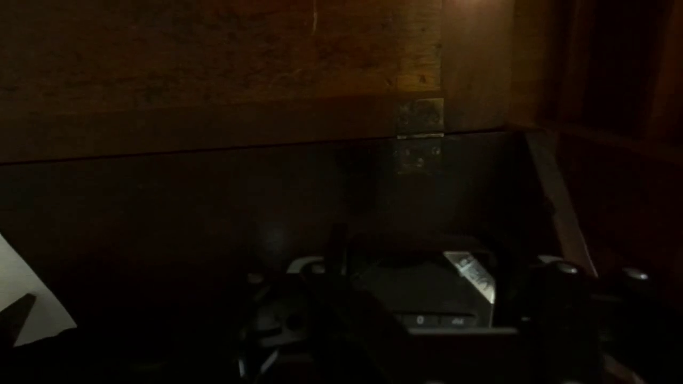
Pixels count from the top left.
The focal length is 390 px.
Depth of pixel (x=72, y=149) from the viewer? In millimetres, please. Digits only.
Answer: 349
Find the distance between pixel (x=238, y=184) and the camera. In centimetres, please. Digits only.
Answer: 36.0
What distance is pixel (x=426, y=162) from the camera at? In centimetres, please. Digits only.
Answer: 35.4
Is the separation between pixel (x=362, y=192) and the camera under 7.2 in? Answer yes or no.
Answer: No
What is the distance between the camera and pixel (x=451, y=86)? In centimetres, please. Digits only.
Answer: 33.5
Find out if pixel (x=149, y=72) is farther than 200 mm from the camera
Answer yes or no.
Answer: Yes
